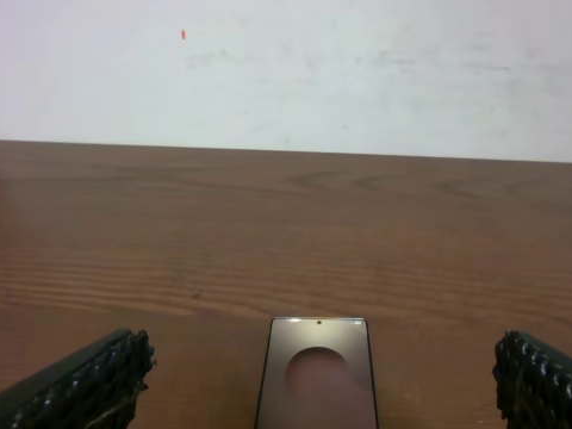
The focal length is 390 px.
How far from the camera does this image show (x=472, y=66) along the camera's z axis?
51.9 cm

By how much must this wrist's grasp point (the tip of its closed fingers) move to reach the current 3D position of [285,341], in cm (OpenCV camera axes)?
(-0.8, 6.2, 19.9)

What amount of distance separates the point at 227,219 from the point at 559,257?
361mm

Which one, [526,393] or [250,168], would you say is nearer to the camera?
[526,393]

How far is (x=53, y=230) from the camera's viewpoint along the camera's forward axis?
44.1 cm

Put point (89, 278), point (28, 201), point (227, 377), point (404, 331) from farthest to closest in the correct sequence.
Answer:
1. point (28, 201)
2. point (89, 278)
3. point (404, 331)
4. point (227, 377)

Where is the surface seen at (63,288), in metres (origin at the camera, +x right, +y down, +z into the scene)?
(-0.197, 0.066, 0.363)

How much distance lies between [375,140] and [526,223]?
24.6 cm

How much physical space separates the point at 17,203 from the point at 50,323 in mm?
234

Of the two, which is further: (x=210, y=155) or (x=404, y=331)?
(x=210, y=155)

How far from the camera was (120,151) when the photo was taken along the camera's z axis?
24.49 inches

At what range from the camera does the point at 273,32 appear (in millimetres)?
527

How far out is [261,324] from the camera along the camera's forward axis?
1.045 feet

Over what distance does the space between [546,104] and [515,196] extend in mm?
170

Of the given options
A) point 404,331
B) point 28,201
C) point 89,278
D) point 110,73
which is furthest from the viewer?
point 110,73

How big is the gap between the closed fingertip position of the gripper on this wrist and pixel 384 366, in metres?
0.211

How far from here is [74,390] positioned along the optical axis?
0.253 ft

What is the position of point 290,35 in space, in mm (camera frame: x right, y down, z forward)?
(7, -244, 526)

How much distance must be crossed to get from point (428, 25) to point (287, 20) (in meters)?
0.189

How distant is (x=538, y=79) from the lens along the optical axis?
1.705 ft

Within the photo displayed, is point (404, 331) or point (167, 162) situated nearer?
point (404, 331)

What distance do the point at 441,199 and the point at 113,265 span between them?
0.382 meters

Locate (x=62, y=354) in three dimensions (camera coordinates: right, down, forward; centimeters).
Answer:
(-16.5, 10.4, 30.2)

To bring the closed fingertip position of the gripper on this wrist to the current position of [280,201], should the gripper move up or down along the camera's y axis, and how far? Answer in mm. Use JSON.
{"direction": "up", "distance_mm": 49}

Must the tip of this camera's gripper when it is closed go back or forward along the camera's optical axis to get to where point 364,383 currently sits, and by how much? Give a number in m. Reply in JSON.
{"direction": "forward", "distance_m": 0.173}

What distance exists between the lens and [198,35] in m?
0.540

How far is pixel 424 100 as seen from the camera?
0.549 meters
